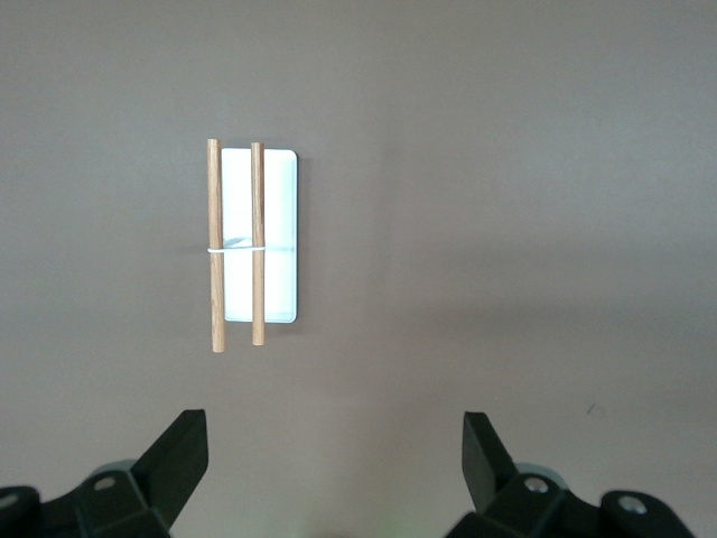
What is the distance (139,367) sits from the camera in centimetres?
64.0

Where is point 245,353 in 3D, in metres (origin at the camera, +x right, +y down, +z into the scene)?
(-0.170, 0.117, 0.636)

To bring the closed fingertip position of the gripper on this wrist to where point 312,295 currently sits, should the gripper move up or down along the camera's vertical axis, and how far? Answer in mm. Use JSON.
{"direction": "up", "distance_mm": 32}

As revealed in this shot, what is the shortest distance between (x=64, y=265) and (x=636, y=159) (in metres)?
0.817

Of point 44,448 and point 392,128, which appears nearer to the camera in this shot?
point 392,128

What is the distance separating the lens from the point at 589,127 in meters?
0.584

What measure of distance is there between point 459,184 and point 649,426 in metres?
0.466

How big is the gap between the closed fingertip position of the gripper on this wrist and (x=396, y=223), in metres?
0.464

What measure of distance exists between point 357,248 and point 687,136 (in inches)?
18.66

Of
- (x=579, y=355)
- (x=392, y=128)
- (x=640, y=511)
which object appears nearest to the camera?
(x=640, y=511)

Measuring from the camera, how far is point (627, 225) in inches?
23.79

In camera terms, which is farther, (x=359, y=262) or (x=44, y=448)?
(x=44, y=448)

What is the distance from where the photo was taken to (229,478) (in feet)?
2.187

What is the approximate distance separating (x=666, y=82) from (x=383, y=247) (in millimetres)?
436

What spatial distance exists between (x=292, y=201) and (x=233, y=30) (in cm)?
23.5

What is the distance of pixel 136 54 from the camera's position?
573mm

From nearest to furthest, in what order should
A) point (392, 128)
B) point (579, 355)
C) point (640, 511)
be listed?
point (640, 511) < point (392, 128) < point (579, 355)

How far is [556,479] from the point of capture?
0.662m

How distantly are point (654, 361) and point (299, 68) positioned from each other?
655 mm

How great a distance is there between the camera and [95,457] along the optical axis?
66.2cm

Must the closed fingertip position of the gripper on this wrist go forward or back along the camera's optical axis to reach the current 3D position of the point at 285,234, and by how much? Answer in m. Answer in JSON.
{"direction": "forward", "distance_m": 0.440}

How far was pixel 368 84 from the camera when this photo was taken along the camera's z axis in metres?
0.578

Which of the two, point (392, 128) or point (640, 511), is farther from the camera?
point (392, 128)

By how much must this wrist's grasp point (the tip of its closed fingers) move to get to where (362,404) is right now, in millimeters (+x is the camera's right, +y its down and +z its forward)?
(11, 132, 483)

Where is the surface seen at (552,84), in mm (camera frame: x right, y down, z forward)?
(255, -253, 576)

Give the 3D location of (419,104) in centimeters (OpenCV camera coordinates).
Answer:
(7.7, -22.7, 58.1)

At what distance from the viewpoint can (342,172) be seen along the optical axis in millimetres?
595
